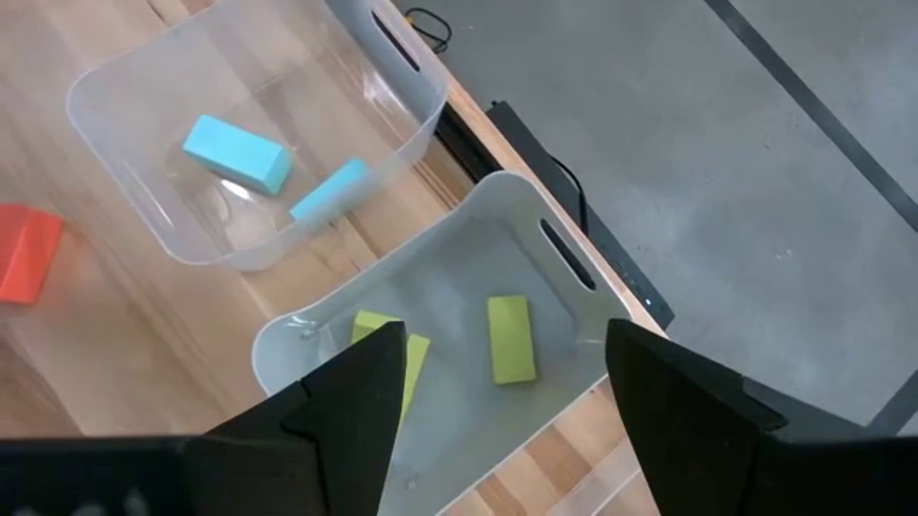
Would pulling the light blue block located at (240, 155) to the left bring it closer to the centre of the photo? no
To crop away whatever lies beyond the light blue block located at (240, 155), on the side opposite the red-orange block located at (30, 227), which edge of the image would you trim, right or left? right
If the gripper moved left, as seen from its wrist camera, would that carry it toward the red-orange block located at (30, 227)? yes
